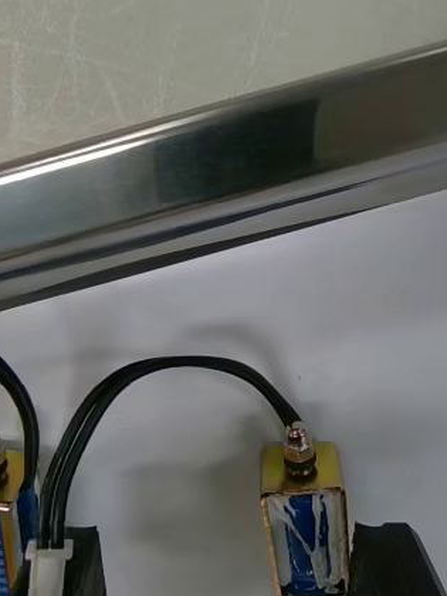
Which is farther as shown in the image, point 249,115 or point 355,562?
point 355,562

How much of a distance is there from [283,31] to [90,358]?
7.1cm

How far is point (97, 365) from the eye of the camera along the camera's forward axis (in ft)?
0.37

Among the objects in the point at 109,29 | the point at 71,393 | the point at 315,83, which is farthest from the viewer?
the point at 71,393

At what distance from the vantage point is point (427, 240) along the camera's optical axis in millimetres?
105

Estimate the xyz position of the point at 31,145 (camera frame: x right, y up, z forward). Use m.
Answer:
(-0.035, 0.028, 0.101)

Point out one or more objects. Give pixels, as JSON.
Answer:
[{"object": "black cable", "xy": [173, 363]}]

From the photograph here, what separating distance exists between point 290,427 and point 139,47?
0.07 m

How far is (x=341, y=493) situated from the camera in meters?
0.10

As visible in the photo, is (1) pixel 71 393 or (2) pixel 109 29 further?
(1) pixel 71 393

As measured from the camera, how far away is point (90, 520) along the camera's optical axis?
125 millimetres

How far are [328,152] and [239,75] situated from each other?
0.107ft

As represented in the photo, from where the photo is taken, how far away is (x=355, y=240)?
0.10 metres

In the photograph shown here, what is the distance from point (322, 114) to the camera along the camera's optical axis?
2.80 inches

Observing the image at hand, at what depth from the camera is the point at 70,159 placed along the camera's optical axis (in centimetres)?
7.2

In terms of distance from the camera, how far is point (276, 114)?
71 millimetres

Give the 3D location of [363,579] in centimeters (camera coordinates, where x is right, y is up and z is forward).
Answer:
(2.4, -4.9, 9.7)

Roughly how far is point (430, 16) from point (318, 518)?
92 millimetres
